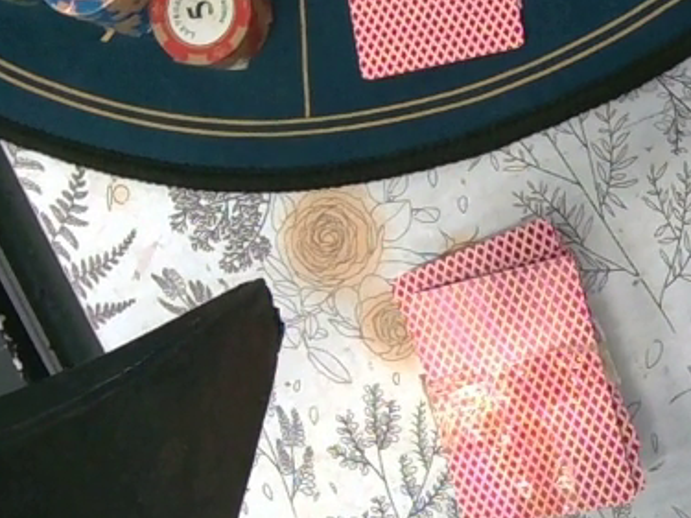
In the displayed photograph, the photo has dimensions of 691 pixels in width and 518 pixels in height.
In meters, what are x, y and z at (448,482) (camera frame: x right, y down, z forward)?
(0.040, 0.085, 0.310)

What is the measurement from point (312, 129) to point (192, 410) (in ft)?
0.676

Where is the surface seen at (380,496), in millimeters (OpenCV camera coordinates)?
(15, 92, 320)

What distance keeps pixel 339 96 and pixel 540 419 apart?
14.0 centimetres

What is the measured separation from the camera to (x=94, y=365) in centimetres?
11.1

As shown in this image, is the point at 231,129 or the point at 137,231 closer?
the point at 231,129

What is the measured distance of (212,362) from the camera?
125 millimetres

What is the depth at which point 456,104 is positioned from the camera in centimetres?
29.1

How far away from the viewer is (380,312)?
0.314 m

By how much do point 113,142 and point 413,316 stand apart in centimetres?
14.3

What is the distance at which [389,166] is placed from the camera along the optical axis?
30.2 cm

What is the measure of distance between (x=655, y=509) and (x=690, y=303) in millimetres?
78

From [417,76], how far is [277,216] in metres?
0.079

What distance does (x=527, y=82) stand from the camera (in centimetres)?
28.1

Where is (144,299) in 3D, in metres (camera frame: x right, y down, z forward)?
(-0.079, 0.016, 0.347)

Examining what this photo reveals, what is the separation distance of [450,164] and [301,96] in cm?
6.3

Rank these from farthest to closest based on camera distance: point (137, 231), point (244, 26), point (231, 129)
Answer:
point (137, 231)
point (231, 129)
point (244, 26)

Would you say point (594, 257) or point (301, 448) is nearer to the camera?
point (594, 257)

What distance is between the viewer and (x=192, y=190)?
0.335 meters

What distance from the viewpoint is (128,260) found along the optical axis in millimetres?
348

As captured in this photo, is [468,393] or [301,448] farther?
[301,448]

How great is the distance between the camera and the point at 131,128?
0.337 metres

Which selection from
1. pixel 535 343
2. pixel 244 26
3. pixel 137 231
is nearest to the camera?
pixel 535 343
